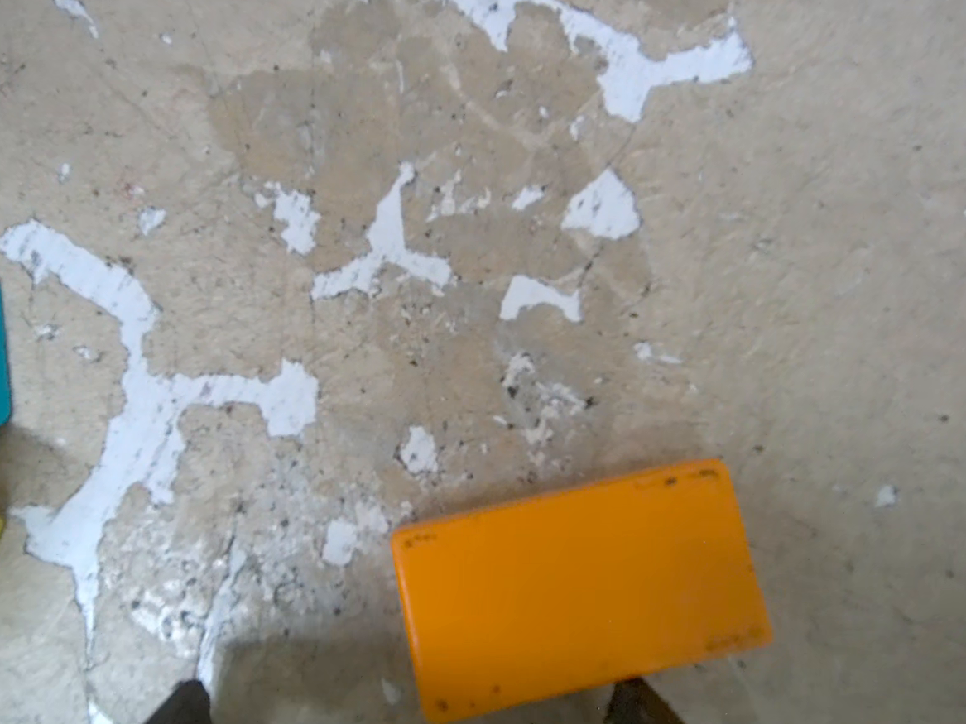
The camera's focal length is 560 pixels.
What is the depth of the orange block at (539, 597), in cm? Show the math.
Physical span ≈ 5.7 cm
Edge pixels: (407, 629), (747, 547)
Span in pixels = √((747 - 407)² + (629 - 547)²) = 350 px
Distance = focal length × physical span / span in pixels = 560 × 5.7 / 350 = 9.1 cm
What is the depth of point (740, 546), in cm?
9.1
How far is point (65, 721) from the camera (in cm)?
10.0
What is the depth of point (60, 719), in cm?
10.0
